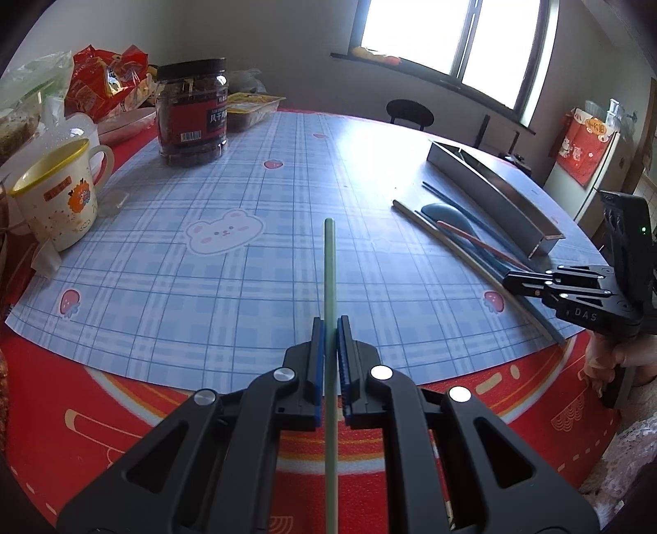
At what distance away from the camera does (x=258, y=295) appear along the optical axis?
6.35 inches

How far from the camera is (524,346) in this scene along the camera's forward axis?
160 mm

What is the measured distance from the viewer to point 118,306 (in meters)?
0.13

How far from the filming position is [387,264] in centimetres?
20.2

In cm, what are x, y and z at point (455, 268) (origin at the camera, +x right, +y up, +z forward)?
(11.8, -0.4, 21.4)

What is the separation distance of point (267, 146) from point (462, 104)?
146.3 centimetres

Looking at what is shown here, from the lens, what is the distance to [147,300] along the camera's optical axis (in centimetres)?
13.9

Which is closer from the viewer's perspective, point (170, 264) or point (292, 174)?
point (170, 264)

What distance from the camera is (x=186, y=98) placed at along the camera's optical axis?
212 millimetres

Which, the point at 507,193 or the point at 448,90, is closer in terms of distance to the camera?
the point at 507,193

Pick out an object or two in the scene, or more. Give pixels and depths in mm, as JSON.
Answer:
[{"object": "mat", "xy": [205, 288], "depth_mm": 157}, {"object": "green stick", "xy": [329, 263], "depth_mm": 137}]

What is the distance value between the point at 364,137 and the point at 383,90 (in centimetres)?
96.8

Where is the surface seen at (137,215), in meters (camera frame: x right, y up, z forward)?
(-0.189, 0.048, 0.194)

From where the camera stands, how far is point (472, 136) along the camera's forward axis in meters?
1.31

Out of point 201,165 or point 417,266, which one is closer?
point 417,266

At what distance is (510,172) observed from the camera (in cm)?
58.0

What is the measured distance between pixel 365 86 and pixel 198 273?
52.68 inches

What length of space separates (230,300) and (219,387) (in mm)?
58
